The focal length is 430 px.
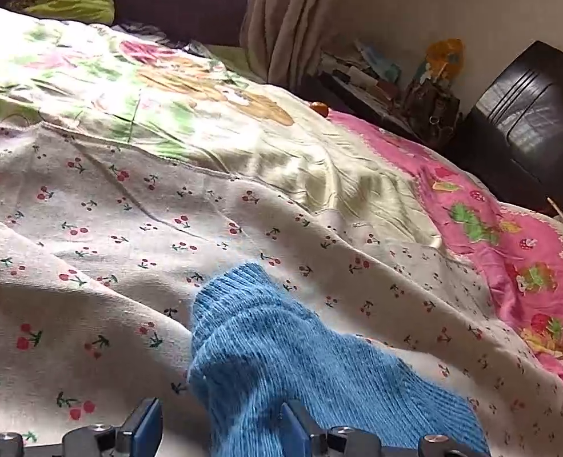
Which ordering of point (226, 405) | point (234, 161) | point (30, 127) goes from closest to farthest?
point (226, 405) → point (30, 127) → point (234, 161)

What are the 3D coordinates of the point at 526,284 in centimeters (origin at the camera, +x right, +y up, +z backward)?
(41.0, -7.2, -62.0)

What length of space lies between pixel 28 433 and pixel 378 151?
80.5cm

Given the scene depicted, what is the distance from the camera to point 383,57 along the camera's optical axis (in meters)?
1.876

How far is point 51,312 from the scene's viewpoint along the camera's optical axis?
0.614ft

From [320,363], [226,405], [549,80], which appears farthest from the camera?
[549,80]

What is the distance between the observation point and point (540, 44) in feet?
3.803

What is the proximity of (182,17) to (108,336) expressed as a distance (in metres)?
1.819

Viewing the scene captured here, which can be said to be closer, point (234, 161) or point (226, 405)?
point (226, 405)

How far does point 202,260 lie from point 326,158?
323mm

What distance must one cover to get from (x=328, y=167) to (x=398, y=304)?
0.238 m

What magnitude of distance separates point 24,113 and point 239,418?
321 millimetres

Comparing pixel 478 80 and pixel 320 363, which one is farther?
pixel 478 80

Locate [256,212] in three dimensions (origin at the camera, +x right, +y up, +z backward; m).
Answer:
(-0.022, 0.015, -0.385)

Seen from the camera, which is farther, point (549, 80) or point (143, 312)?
point (549, 80)

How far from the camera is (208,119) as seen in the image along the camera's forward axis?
21.44 inches

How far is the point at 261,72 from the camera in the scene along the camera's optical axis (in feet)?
5.658

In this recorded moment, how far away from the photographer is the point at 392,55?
188.9cm

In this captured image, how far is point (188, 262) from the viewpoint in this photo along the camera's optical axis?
0.947 feet

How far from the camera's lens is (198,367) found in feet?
0.574

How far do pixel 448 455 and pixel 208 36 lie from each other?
1.941 m

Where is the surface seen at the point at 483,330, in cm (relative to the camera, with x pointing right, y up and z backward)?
(19.7, -8.8, -36.8)

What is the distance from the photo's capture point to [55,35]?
0.654 meters
